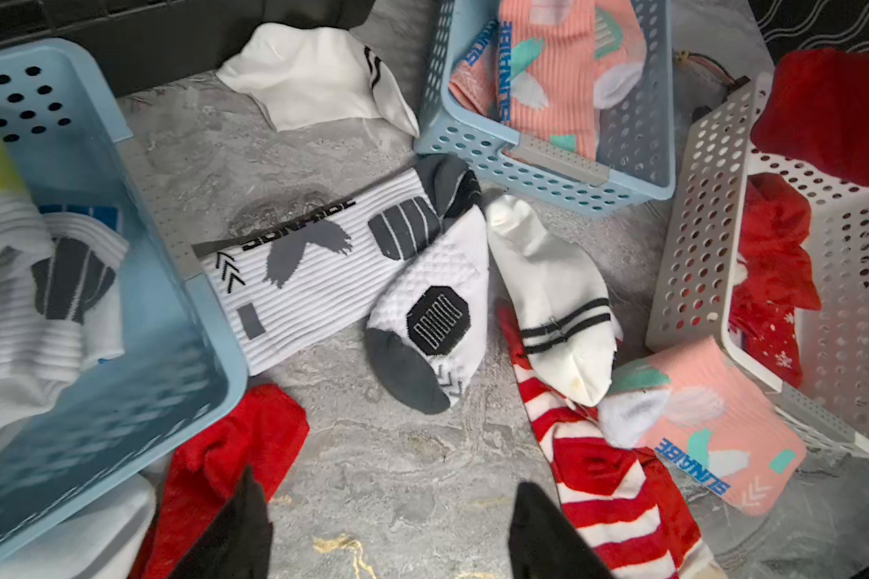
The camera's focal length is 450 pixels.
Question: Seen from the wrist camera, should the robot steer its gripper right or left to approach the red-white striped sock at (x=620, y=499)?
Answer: right

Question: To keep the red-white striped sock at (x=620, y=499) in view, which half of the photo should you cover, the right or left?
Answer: left

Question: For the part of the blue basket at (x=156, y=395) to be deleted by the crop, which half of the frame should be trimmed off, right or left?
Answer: left

